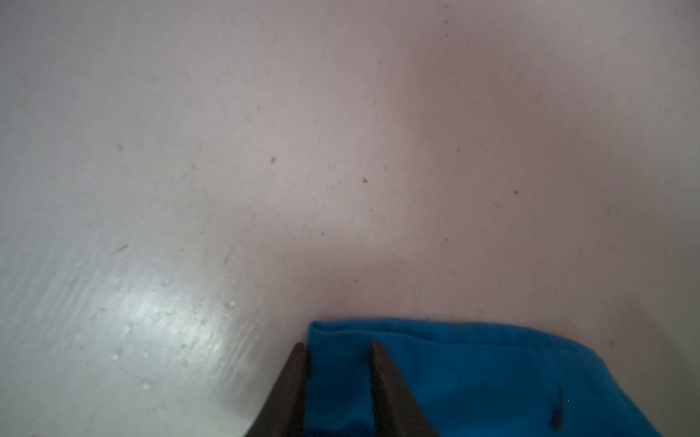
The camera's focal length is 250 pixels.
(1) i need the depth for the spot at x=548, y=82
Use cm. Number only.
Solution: 11.0
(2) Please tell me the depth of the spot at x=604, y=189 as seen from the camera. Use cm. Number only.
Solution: 11.8
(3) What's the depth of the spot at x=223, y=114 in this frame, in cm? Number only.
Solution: 8.7
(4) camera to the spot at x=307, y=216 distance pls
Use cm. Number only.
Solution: 9.4
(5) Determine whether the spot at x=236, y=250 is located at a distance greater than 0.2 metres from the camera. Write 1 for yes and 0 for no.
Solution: 0
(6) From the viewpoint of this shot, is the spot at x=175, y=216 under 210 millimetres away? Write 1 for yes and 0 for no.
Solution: 1
